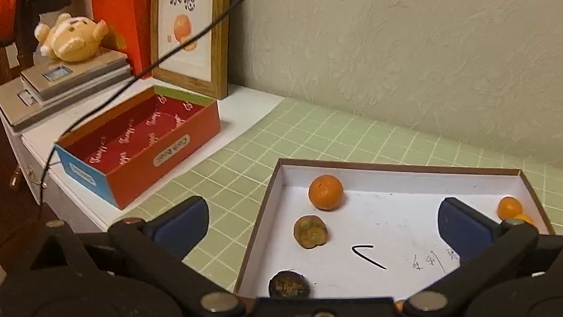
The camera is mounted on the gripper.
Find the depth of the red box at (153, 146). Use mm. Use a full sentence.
The camera sees the red box at (153, 146) at a depth of 453 mm.

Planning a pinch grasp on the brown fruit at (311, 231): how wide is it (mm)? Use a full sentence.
The width across the brown fruit at (311, 231) works out to 38 mm.

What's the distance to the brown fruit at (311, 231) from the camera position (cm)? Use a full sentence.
The z-distance from the camera to the brown fruit at (311, 231) is 37.6 cm.

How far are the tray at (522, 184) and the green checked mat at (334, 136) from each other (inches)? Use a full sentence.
As the crow flies, the tray at (522, 184) to the green checked mat at (334, 136) is 11.9 in.

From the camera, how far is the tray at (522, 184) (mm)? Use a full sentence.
The camera sees the tray at (522, 184) at a depth of 418 mm.

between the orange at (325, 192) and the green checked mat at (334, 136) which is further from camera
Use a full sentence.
Of the orange at (325, 192) and the green checked mat at (334, 136), the one sitting further away is the green checked mat.

